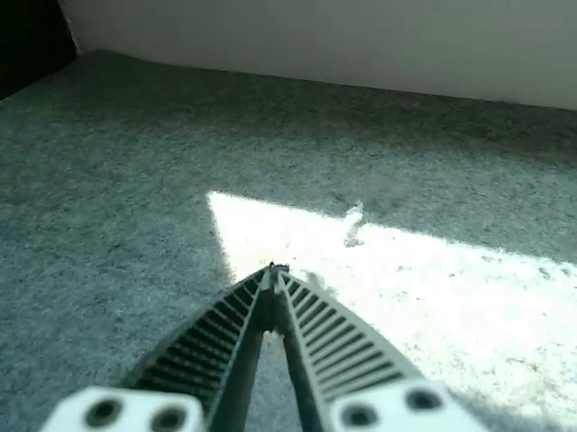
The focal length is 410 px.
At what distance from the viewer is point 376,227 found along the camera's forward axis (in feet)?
0.945

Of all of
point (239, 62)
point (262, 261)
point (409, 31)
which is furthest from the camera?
point (239, 62)

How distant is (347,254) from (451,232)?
7.5cm

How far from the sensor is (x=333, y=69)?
44.9 centimetres

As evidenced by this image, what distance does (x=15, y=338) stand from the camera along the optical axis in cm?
23.2

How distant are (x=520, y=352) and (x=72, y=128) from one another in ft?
1.378

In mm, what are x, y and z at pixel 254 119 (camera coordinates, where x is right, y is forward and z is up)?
(-34, 408, 96)

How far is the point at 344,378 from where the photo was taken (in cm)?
8.5

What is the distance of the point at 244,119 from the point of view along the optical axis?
0.409m

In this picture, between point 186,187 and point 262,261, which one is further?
point 186,187

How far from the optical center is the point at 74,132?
40.0 centimetres

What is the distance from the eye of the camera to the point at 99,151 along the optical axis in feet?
1.226

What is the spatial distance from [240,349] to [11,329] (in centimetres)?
20.7

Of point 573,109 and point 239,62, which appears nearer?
point 573,109

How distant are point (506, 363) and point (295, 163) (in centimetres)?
21.2

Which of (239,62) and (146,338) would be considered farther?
(239,62)

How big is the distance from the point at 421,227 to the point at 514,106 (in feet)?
0.697

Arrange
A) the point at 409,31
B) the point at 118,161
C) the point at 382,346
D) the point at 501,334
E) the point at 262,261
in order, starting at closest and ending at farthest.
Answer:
the point at 382,346 → the point at 501,334 → the point at 262,261 → the point at 118,161 → the point at 409,31

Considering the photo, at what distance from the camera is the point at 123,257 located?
0.275 m

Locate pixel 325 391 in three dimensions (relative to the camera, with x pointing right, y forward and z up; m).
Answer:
(0.007, 0.083, -0.036)

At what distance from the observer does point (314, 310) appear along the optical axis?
0.109 m

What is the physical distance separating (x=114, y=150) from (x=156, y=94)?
4.39 inches

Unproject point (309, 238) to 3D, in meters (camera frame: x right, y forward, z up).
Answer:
(0.015, 0.282, -0.016)
